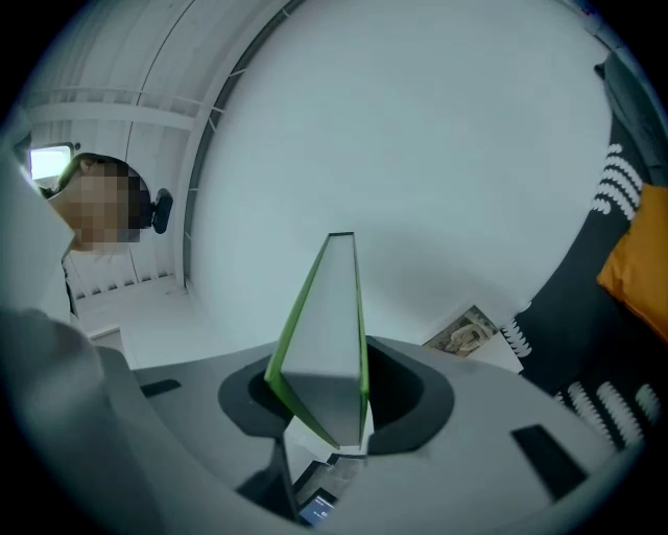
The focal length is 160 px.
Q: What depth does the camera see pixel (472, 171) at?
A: 13.3 in
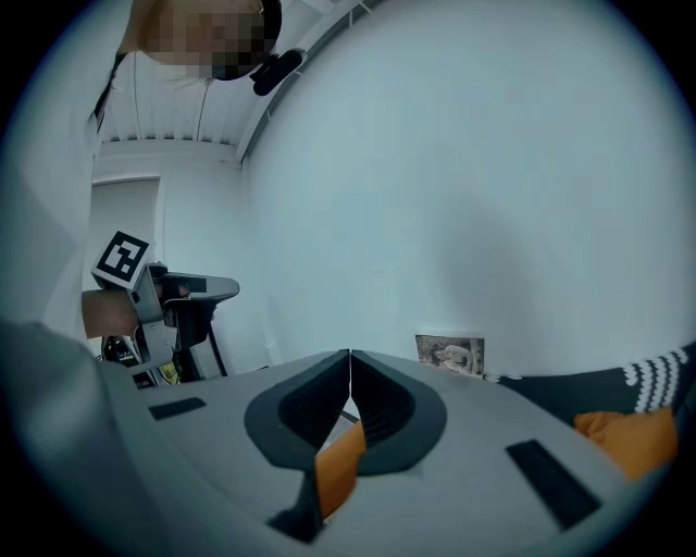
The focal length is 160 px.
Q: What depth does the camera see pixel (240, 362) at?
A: 60.3 in
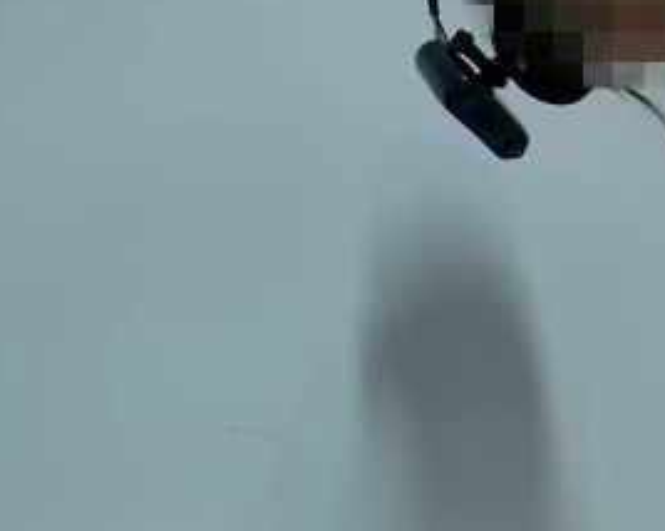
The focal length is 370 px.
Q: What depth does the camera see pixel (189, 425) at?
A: 11.0 in
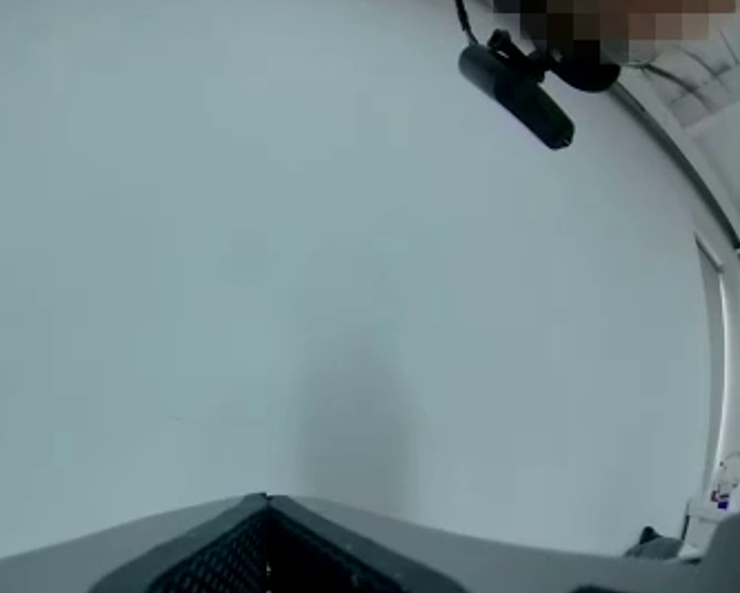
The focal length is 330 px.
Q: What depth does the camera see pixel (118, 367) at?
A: 15.7 in
